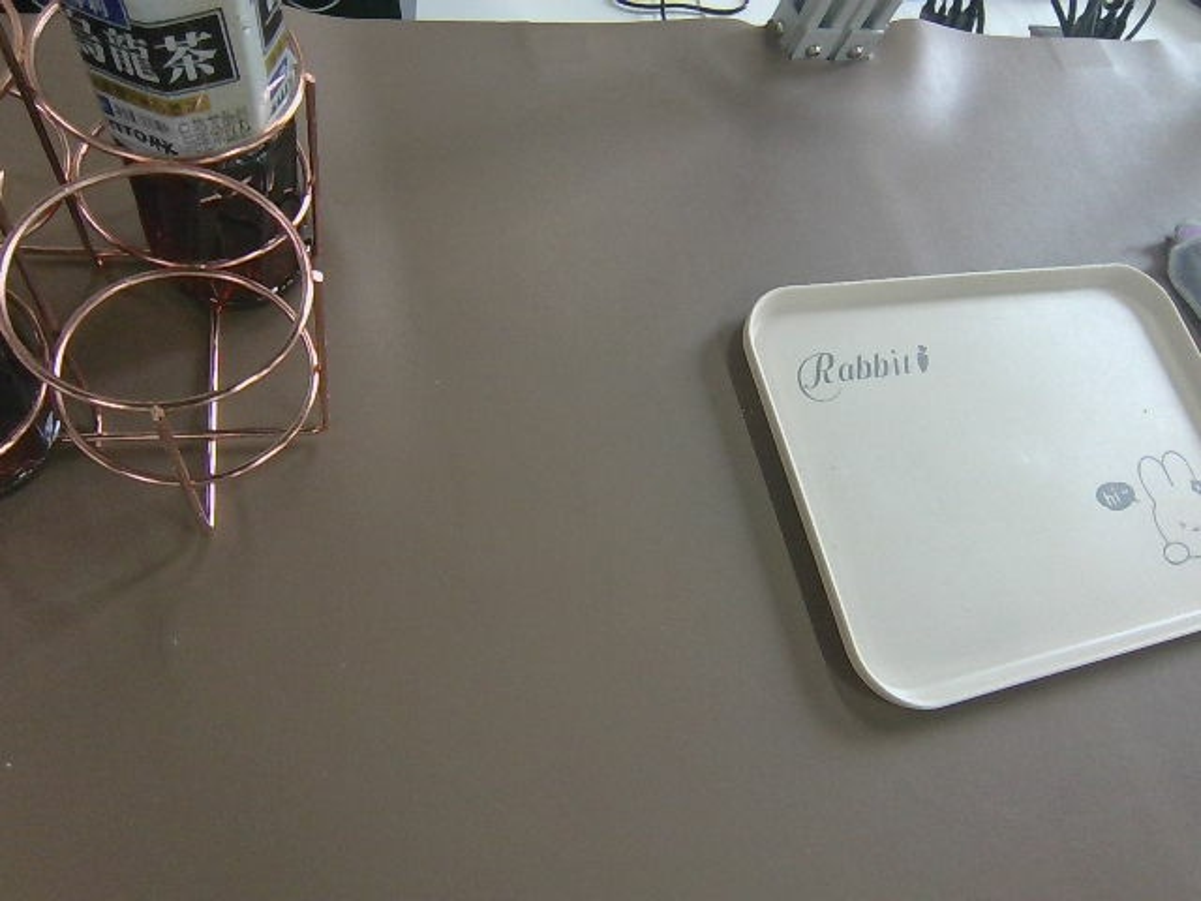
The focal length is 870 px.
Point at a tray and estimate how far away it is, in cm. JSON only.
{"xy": [989, 440], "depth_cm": 47.7}
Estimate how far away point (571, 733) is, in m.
0.356
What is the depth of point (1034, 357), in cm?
51.0
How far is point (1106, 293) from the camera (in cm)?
55.0
